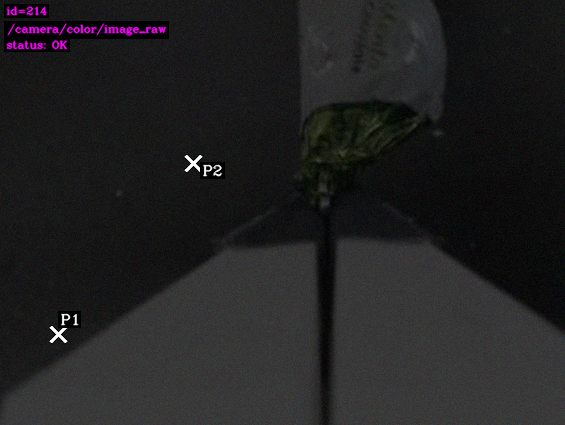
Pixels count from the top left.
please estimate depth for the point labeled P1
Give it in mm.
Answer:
Around 441 mm.
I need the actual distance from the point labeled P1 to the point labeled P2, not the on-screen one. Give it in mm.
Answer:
Around 89 mm.
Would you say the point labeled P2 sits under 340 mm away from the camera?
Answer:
No.
